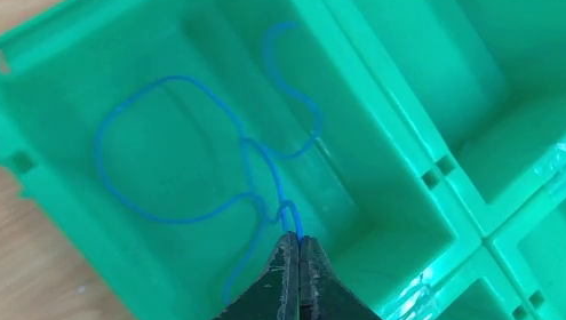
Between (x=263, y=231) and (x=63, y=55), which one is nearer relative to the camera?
(x=63, y=55)

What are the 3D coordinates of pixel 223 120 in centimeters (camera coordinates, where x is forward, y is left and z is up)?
(25.2, 3.0, 2.0)

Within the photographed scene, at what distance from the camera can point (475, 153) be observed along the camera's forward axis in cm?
25.7

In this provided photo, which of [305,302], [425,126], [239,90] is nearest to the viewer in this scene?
[305,302]

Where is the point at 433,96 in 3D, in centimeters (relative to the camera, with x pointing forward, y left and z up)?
(27.8, -8.6, 3.6)

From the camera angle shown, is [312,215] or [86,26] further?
[312,215]

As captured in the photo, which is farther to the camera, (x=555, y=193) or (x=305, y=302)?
(x=555, y=193)

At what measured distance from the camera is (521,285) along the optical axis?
197 millimetres

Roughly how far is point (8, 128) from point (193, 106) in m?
0.100

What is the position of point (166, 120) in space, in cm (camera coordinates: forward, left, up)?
(24.6, 5.7, 1.9)

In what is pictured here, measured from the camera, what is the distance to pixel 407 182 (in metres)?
0.193

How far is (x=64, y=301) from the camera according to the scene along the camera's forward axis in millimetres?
230

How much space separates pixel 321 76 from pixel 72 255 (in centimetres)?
14.2

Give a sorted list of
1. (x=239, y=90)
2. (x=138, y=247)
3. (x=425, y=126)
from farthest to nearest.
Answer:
(x=239, y=90)
(x=138, y=247)
(x=425, y=126)

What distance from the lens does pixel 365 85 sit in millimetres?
187

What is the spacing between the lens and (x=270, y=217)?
0.838ft

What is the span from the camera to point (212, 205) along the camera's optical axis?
0.249m

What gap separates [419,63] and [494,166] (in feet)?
0.260

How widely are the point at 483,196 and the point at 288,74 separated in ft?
0.331

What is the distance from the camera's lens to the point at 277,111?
0.257 metres

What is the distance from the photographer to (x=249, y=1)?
0.212 m

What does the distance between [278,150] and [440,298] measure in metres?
0.111

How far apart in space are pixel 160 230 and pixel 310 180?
0.262 feet
